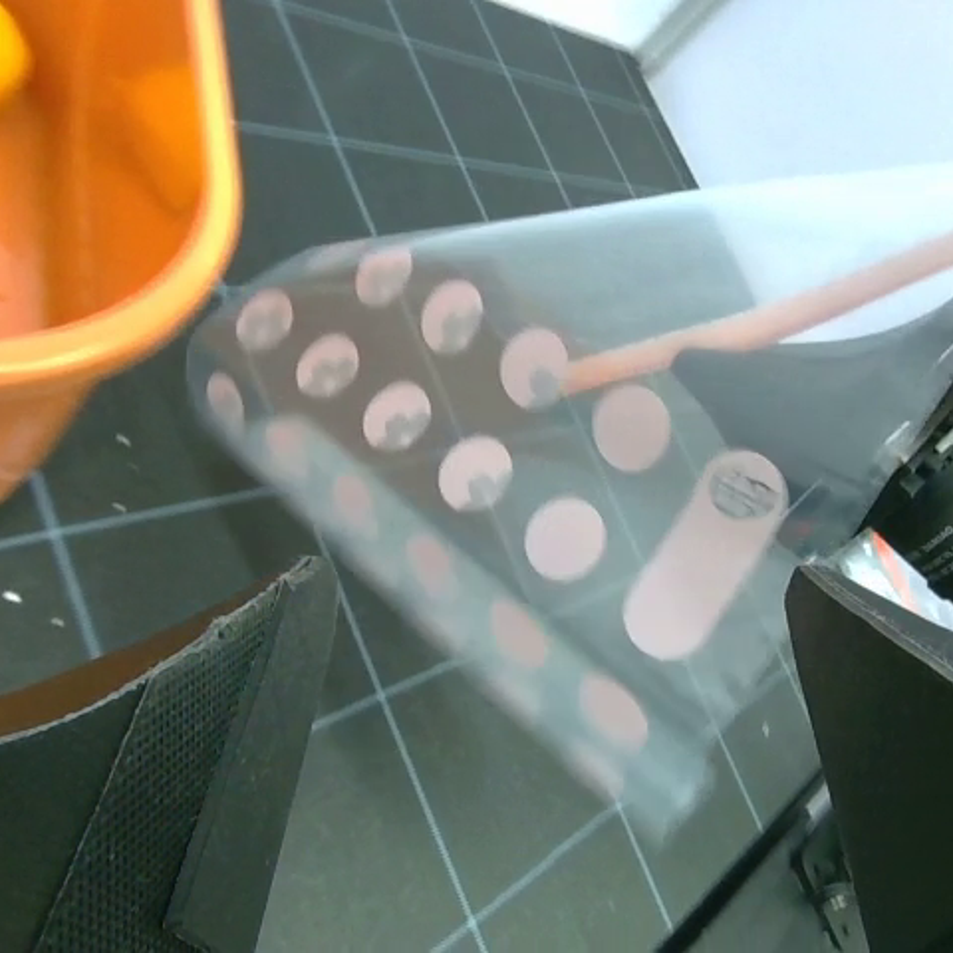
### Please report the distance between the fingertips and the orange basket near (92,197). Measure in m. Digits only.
0.263

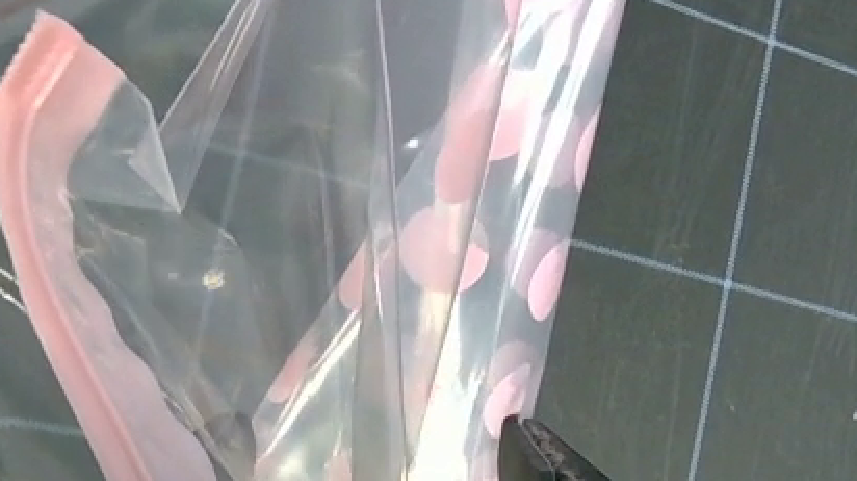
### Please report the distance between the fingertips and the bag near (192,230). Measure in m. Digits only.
0.164

